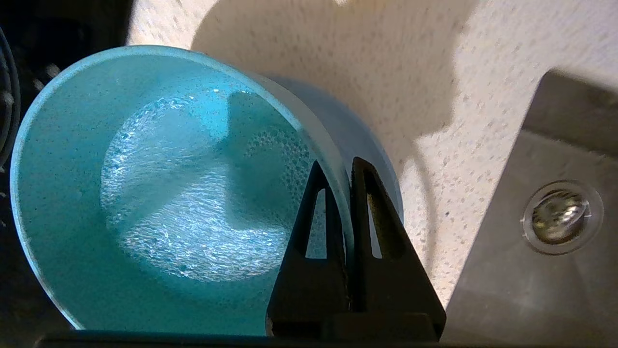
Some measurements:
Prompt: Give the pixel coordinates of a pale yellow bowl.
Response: I don't see a pale yellow bowl.

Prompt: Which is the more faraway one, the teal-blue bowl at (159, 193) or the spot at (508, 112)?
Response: The spot at (508, 112).

